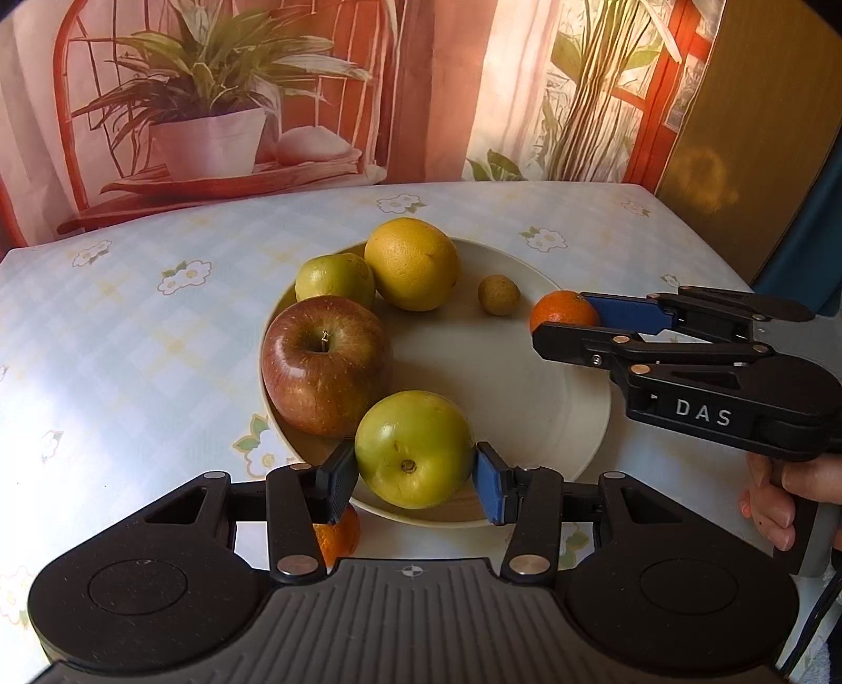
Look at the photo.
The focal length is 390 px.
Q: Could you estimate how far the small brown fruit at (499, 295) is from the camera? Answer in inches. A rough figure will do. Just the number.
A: 9
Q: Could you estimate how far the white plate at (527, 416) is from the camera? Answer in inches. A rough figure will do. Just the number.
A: 8
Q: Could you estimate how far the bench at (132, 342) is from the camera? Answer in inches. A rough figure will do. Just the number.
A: 8
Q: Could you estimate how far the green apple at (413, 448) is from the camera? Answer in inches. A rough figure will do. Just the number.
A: 5
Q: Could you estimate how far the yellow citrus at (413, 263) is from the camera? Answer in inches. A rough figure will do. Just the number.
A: 8
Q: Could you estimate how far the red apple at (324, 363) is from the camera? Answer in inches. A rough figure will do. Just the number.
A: 6
